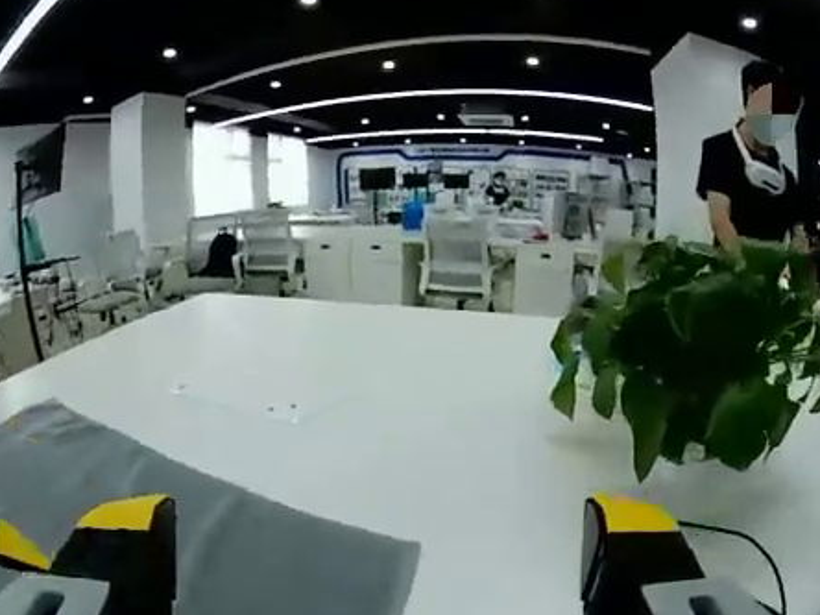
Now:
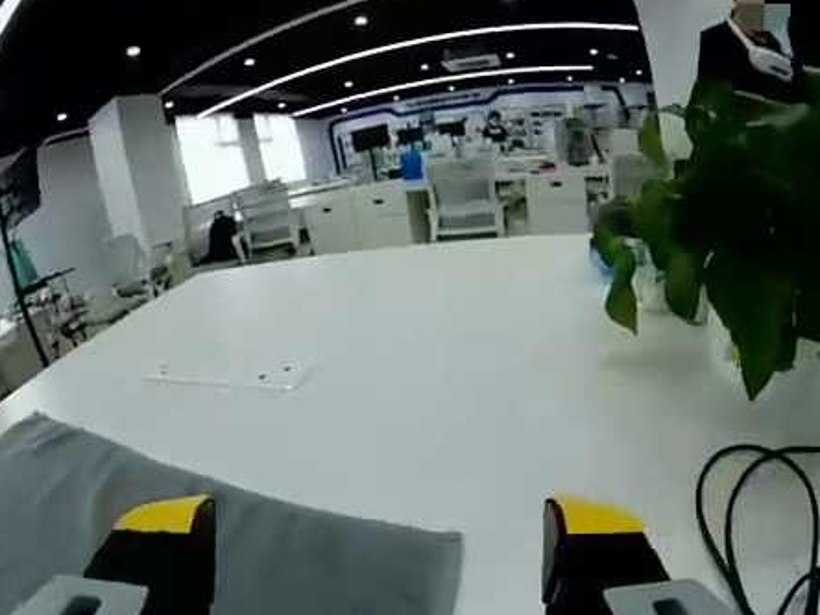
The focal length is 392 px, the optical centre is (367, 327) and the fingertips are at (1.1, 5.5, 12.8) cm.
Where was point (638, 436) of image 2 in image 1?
[557, 498]
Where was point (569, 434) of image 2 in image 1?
[507, 490]
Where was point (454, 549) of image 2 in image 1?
[412, 554]
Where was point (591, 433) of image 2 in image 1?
[523, 491]
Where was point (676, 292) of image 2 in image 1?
[601, 396]
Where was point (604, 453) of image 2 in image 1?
[530, 506]
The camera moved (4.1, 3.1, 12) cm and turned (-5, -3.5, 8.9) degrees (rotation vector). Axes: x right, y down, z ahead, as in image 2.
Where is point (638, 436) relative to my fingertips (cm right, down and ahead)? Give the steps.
In image 1: (557, 498)
Lens distortion: too large to triangulate
Depth by eye: about 25.3 cm
Right of the camera: about 22.0 cm
Down from the camera: about 8.9 cm
From the fingertips = (right, down, depth) - fingertips = (22.0, 8.9, 25.3) - (1.1, 5.5, 12.8) = (20.9, 3.4, 12.5) cm
Between the fingers? no
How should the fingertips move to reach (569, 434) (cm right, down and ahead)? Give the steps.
In image 1: (507, 490)
Lens distortion: too large to triangulate
Depth by eye: about 28.1 cm
Right of the camera: about 16.6 cm
Down from the camera: about 8.8 cm
From the fingertips = (right, down, depth) - fingertips = (16.6, 8.8, 28.1) - (1.1, 5.5, 12.8) = (15.5, 3.3, 15.3) cm
Between the fingers? no
